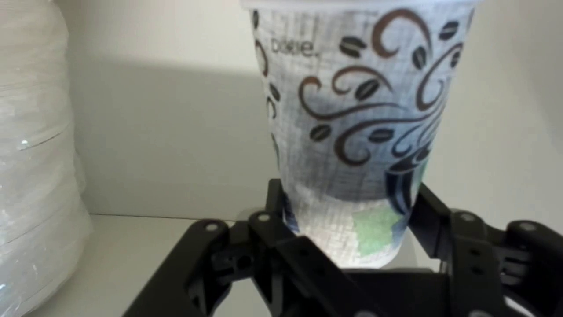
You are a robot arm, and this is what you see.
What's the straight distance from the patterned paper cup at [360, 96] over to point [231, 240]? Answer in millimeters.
66
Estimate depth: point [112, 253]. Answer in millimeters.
376
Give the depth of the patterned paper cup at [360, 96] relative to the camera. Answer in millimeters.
90
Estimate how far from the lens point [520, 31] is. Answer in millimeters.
335
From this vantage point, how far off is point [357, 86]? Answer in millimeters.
88
